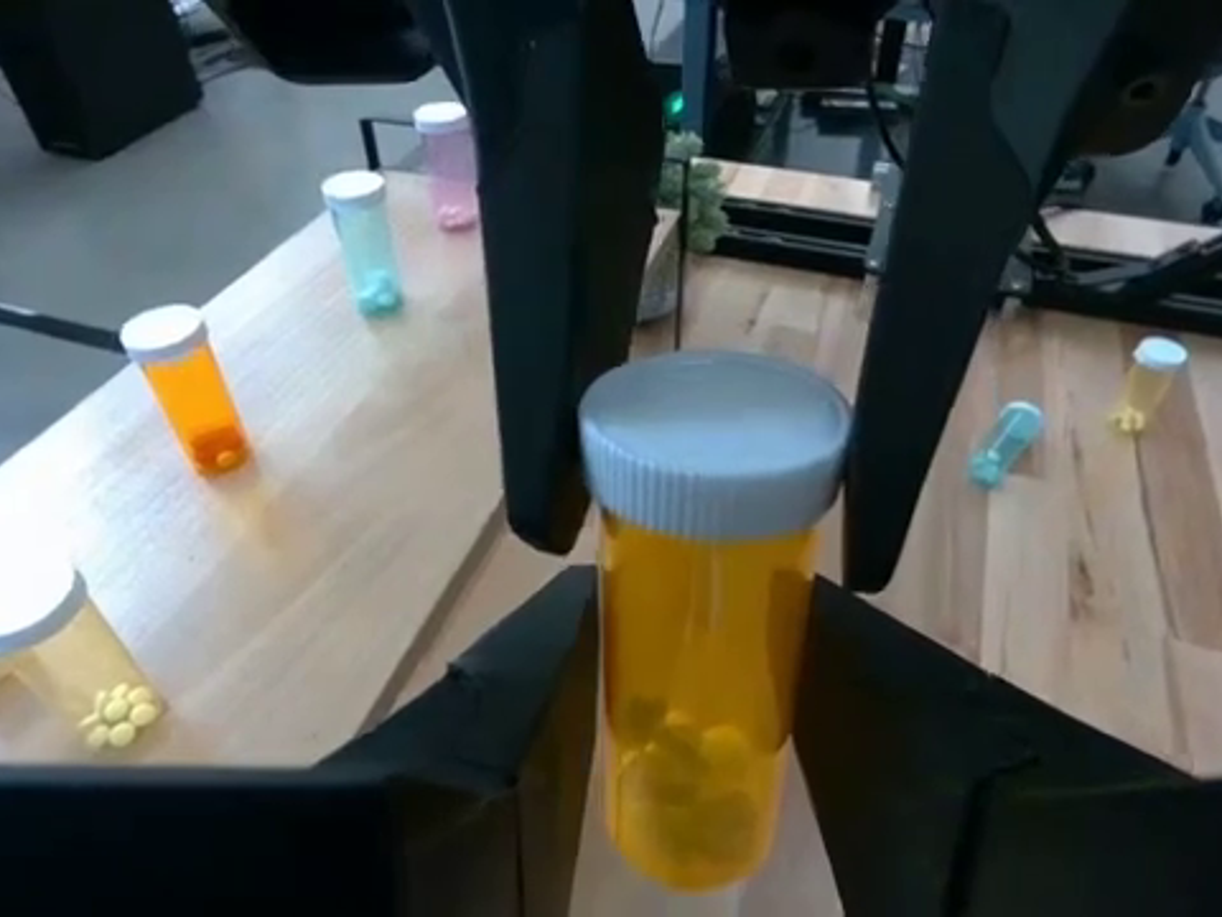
Q1. Camera-relative depth: does the orange-yellow medicine bottle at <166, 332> move closer or farther to get to the white cap at <714, 429>?
A1. closer

Q2. Taking the orange-yellow medicine bottle as the fixed target, in which direction, right or left, must the white cap at <714, 429> travel within the frame?
A2. left

Q3. Is the orange-yellow medicine bottle wider than what fits between fingers that open to 0.9 cm? Answer yes or no.
A3. Yes

